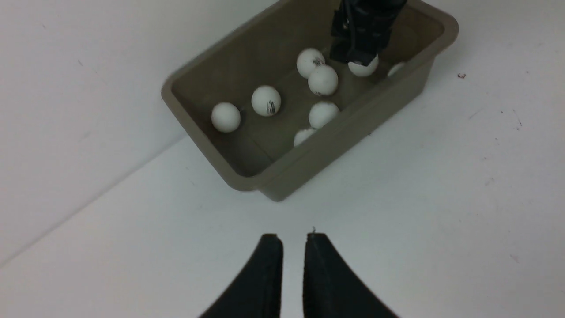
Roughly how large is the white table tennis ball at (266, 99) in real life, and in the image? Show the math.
Physical size: about 4.0 cm
Edges: (266, 85), (266, 116)
Size in the image = 116 - 85 = 31 px
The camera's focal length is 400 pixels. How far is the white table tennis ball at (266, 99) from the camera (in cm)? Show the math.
Depth = focal length * physical size / size in the image = 400 * 4.0 / 31 = 51.6 cm
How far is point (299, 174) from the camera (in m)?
0.440
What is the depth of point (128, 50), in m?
0.466
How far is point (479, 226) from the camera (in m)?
0.393
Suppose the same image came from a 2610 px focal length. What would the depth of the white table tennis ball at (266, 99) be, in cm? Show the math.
Depth = focal length * physical size / size in the image = 2610 * 4.0 / 31 = 336.8 cm
